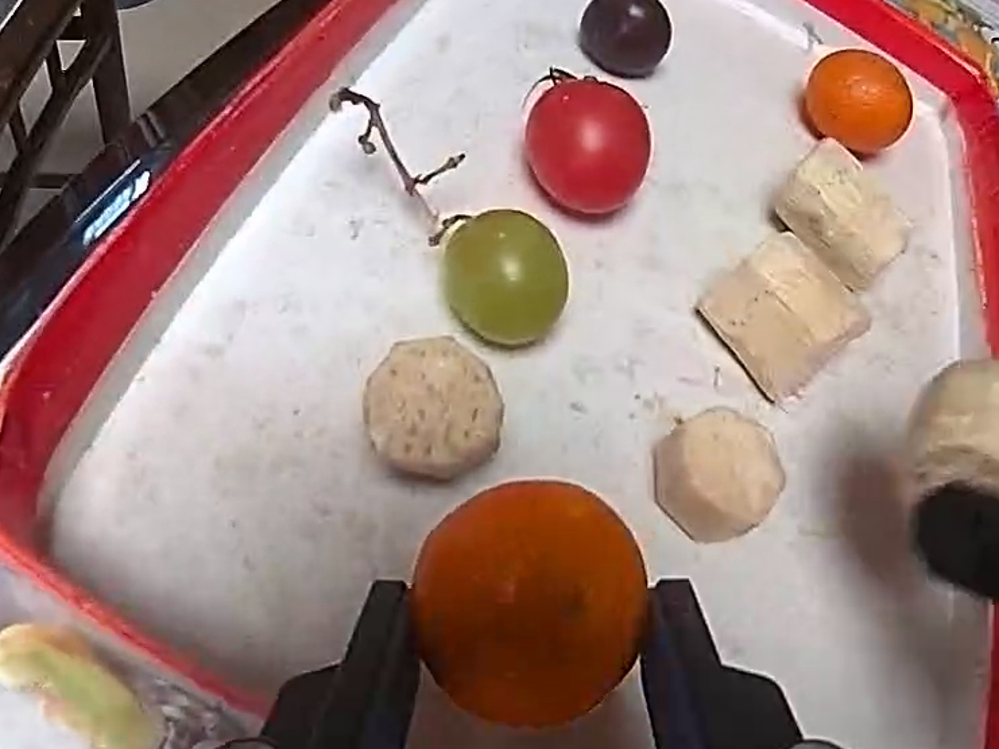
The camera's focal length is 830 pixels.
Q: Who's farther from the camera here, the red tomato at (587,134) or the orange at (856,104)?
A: The orange
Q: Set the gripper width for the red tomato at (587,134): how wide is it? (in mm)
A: 29 millimetres
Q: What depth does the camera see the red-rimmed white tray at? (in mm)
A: 146 millimetres
